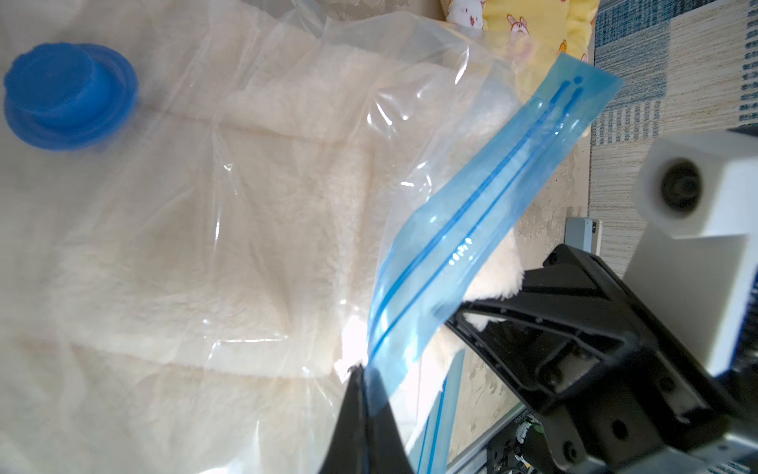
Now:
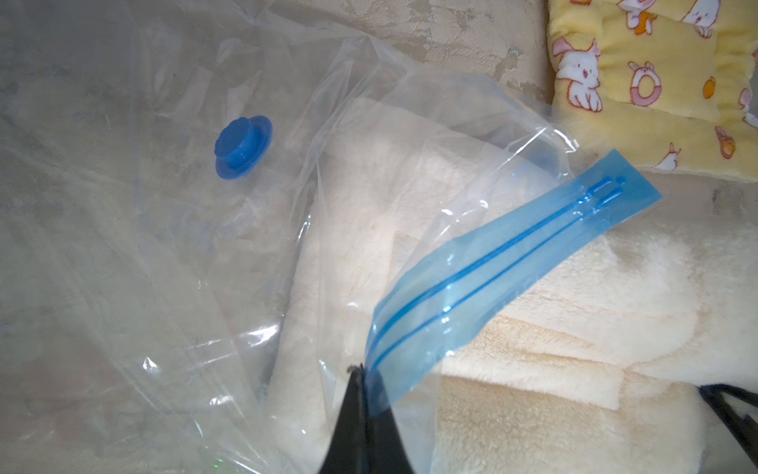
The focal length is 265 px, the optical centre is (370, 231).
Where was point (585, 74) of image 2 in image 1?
[472, 21]
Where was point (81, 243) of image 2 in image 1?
out of view
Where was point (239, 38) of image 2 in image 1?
out of view
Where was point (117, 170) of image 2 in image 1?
out of view
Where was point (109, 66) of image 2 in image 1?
out of view
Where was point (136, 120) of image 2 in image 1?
out of view
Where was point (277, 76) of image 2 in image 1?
out of view
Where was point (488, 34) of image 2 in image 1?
out of view
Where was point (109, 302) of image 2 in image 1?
out of view
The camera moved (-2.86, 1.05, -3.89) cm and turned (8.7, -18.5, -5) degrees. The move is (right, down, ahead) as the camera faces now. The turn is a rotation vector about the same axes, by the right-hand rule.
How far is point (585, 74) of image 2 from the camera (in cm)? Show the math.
Same point in image 1: (472, 21)
Lens distortion: small, but non-square pixels can throw off triangulation
Estimated depth ≈ 29.2 cm
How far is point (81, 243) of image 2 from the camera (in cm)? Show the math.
Same point in image 1: out of view, so can't triangulate
Estimated depth ≈ 20.8 cm
